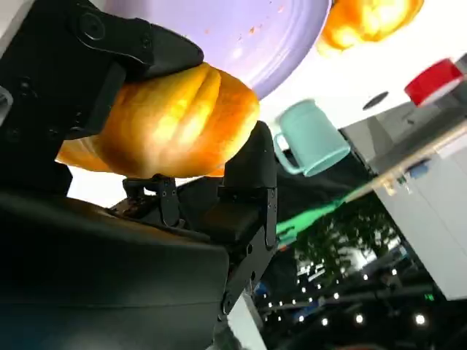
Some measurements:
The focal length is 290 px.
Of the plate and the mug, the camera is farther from the mug.
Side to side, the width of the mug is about 9.1 centimetres.
